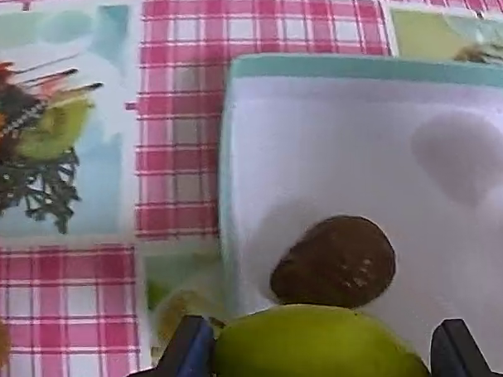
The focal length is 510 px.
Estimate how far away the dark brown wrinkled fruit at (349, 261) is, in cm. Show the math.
Actual size ~ 3.9 cm
Edge pixels: (283, 257), (395, 265)
Apparent size = sqrt((395 - 283)**2 + (265 - 257)**2) = 112 px
Distance = focal length * actual size / apparent size = 510 * 3.9 / 112 = 17.8 cm
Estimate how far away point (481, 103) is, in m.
0.243
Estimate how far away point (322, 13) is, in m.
0.244
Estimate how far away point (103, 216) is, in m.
0.189
